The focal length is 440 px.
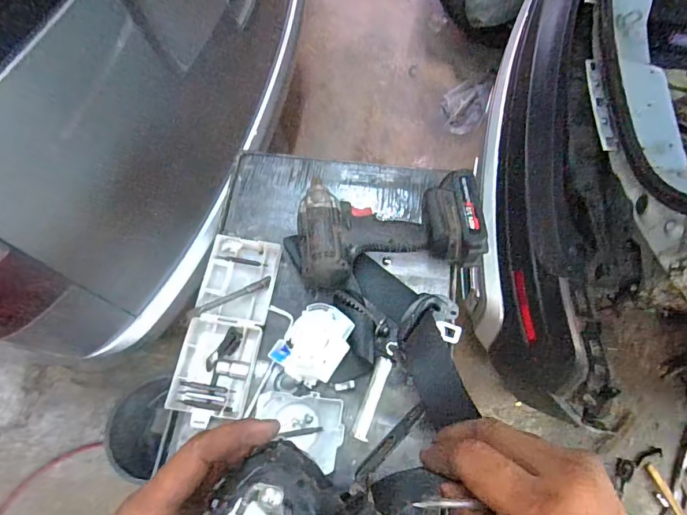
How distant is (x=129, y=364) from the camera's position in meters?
1.385

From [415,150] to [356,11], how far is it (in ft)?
2.939

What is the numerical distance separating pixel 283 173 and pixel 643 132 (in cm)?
72.1

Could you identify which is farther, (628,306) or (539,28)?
(539,28)

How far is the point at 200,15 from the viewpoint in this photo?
973 millimetres

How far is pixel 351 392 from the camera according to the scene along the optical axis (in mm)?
523

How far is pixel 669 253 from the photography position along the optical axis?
0.751 meters

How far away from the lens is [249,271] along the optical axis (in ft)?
1.915

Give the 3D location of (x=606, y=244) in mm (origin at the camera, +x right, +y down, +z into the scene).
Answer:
(604, -30, 958)

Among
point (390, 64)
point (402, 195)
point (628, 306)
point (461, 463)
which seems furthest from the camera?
point (390, 64)

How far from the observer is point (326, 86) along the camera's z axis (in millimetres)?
1875

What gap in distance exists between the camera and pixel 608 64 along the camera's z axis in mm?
925

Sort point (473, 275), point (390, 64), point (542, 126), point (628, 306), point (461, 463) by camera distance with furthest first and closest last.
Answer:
point (390, 64) > point (473, 275) > point (542, 126) > point (628, 306) > point (461, 463)

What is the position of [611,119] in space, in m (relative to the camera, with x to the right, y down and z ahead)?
(0.566, -0.292, 0.882)

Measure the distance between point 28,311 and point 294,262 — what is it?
50.8cm

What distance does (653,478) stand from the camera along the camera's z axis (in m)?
1.191

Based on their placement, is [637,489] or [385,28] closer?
[637,489]

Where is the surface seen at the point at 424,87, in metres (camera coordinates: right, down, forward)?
(0.355, -0.743, 1.885)

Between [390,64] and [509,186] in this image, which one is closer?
[509,186]

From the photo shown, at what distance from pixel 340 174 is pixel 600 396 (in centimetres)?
80.8

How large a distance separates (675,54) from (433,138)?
82.9 cm

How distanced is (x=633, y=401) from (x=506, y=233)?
0.726 m

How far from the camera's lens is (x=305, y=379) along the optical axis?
1.702 ft
